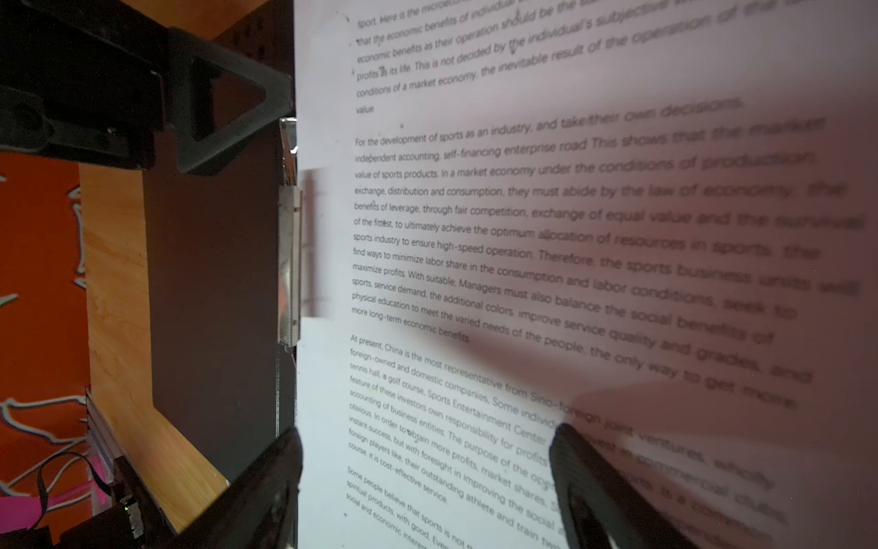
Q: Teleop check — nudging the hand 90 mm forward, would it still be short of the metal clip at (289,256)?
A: nope
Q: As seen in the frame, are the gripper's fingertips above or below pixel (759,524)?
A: above
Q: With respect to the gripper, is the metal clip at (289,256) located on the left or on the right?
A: left
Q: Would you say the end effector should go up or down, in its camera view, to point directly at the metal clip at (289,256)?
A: up
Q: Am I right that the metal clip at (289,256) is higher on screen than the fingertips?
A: yep
